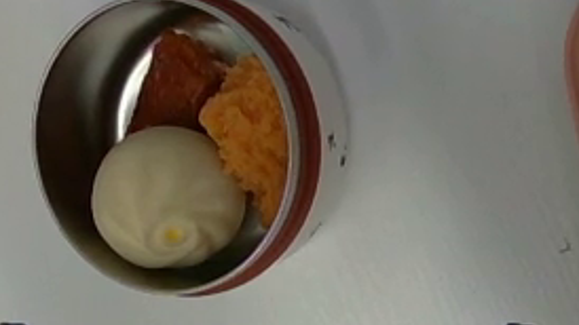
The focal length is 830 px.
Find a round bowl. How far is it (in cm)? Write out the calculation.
Position in the image: (89, 89)
Edges: (41, 95), (332, 192)
Size in pixels = √((332 − 41)² + (192 − 95)²) = 307 px
True size ≈ 11.7 cm
Distance = focal length × true size ÷ size in pixels = 830 × 11.7 ÷ 307 = 31.6 cm
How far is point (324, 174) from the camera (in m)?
0.299
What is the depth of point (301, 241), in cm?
32.0
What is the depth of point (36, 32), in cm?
37.7
